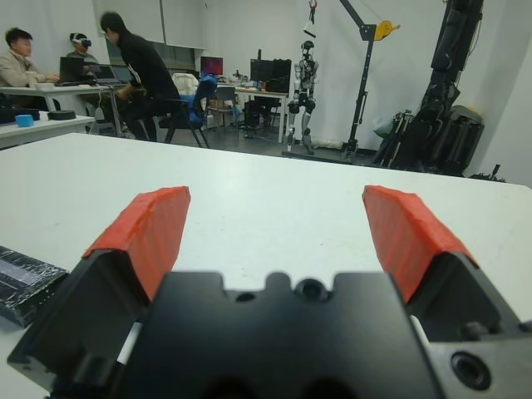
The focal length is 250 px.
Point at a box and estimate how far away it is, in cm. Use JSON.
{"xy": [30, 280], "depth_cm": 22.6}
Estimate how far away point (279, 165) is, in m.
0.626
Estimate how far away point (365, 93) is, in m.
2.682
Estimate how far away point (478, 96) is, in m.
2.493
